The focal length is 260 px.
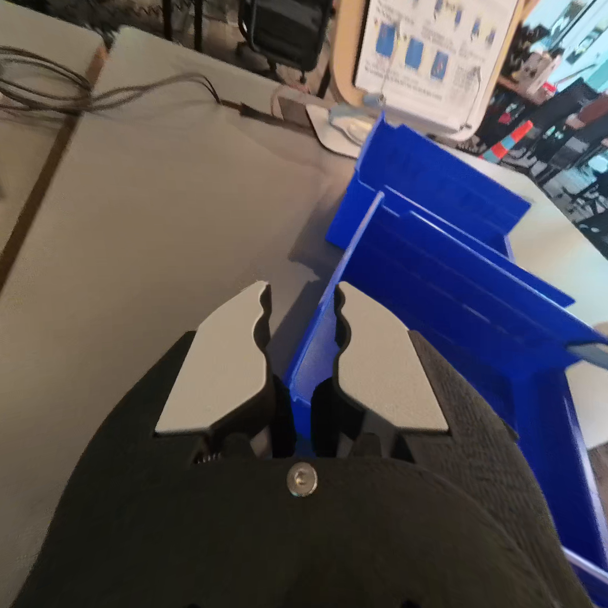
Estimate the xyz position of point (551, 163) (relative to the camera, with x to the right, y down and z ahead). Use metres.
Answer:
(2.857, -1.621, 2.945)

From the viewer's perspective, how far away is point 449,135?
18.57 inches

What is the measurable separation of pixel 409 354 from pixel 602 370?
569mm

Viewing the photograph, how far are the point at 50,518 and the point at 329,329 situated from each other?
0.738 ft

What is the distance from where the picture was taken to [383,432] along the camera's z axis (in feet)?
0.21

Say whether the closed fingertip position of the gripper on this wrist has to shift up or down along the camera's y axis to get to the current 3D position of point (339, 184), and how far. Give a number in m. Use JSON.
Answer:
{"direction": "up", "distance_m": 0.191}

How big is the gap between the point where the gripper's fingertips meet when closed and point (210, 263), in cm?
14.9

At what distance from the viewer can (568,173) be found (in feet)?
16.15

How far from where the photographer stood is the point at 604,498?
1.19m

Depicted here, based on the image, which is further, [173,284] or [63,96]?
[63,96]

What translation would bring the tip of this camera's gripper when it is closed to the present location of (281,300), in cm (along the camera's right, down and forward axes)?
(-2.3, 0.7, 11.9)

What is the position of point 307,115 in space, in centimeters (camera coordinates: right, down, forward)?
(0.8, -38.4, 52.1)

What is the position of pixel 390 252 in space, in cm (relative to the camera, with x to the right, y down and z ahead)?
(9.6, -5.7, 28.3)

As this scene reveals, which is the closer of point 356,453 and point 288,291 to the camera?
point 356,453

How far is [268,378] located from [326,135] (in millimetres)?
551

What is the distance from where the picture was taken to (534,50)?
7.293 ft

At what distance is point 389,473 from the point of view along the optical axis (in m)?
0.05

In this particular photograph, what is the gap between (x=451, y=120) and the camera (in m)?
0.44

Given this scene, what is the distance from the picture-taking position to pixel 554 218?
0.76m

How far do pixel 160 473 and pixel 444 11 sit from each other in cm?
60.4

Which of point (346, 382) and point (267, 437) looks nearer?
point (346, 382)

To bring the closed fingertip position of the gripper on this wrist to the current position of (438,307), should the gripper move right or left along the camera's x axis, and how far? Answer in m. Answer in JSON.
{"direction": "right", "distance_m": 0.158}

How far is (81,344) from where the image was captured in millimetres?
183

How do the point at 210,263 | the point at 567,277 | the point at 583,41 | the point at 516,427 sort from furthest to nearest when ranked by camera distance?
the point at 583,41 > the point at 567,277 > the point at 516,427 > the point at 210,263

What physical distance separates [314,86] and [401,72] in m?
2.95

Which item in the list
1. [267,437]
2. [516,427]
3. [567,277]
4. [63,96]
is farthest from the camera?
[567,277]

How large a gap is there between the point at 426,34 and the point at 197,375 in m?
0.55
